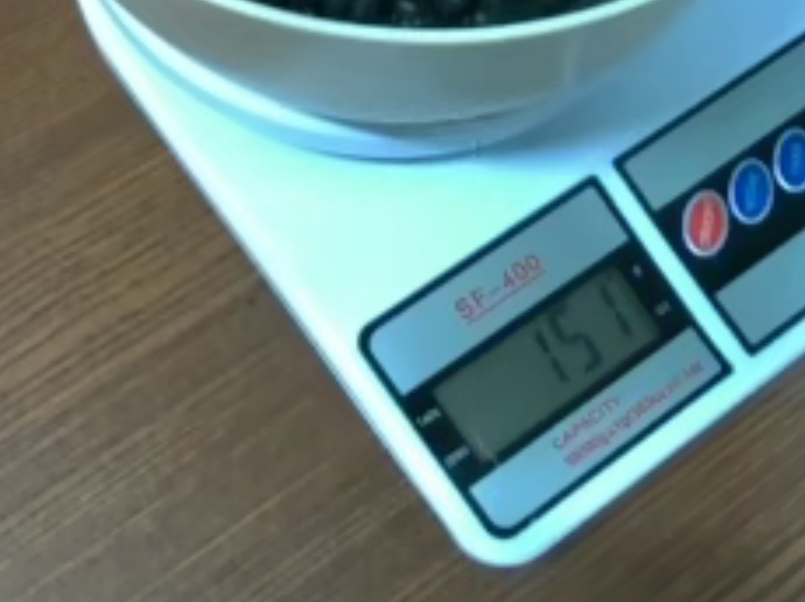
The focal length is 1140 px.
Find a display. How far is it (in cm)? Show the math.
Position in the image: (593, 330)
Edges: (459, 426), (638, 298)
Span in pixels = sqrt((638 - 459)^2 + (426 - 298)^2) = 220 px
Physical span: about 5.0 cm
Distance = focal length * physical span / span in pixels = 1140 * 5.0 / 220 = 25.9 cm
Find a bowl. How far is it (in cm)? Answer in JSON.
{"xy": [376, 75], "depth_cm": 18.7}
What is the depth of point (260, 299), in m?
0.267
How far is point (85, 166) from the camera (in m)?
0.270
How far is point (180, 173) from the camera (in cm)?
27.3
